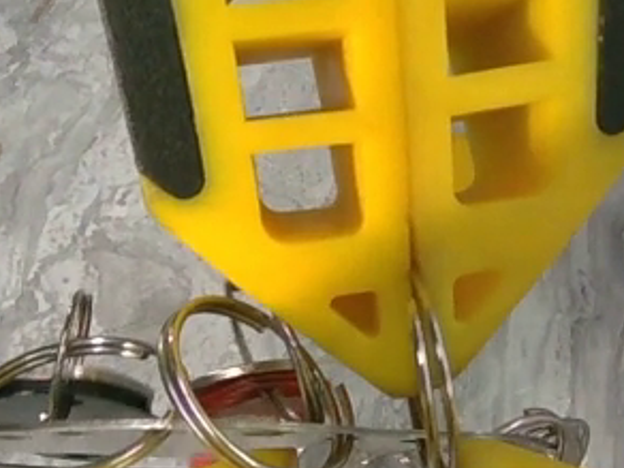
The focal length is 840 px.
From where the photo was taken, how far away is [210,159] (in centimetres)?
7.7

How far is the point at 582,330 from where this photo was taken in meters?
0.28

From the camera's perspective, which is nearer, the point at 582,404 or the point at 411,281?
the point at 411,281

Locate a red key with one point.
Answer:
(248, 394)

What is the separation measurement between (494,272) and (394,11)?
30 millimetres

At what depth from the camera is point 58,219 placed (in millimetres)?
264

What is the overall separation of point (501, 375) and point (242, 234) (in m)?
0.21

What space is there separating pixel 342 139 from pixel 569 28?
0.02 metres

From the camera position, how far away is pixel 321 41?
2.98 inches

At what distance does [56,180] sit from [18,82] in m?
0.04

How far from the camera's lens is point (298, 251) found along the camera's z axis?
8.2 cm

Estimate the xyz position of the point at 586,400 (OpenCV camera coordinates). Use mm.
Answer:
(90, 54, 272)

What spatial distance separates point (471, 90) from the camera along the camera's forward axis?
0.252 feet

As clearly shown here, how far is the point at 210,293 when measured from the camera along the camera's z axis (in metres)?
0.26

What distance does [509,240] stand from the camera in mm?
84

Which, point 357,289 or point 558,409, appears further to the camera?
point 558,409

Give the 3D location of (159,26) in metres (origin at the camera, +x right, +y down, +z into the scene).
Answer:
(-0.013, -0.018, 0.071)

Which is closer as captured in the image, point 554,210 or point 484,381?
point 554,210
